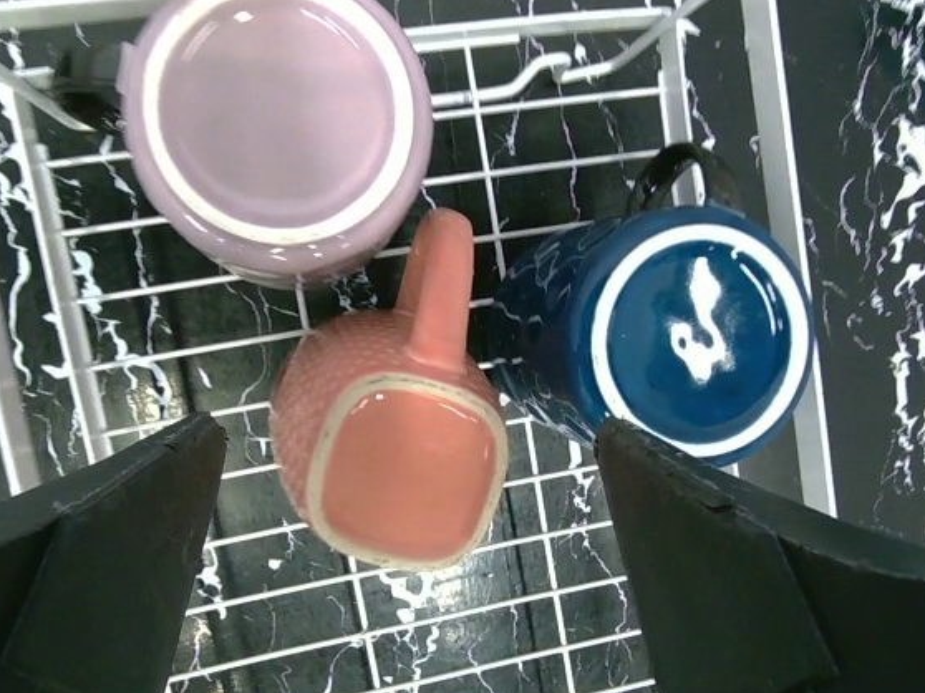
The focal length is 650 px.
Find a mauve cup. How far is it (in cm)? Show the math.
Position in the image: (277, 116)
Edge pixels: (166, 5), (392, 231)
Size in the image = sqrt((392 - 166)**2 + (231 - 5)**2) = 320 px
True size ~ 8.1 cm
Distance from the camera = focal length * true size / size in the image = 650 * 8.1 / 320 = 16.5 cm
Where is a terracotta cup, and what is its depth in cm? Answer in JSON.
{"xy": [388, 425], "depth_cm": 16.3}
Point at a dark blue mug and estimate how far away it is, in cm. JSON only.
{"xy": [657, 317], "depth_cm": 19.2}
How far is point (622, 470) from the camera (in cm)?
13.6
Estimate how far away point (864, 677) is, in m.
0.064
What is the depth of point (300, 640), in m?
0.314
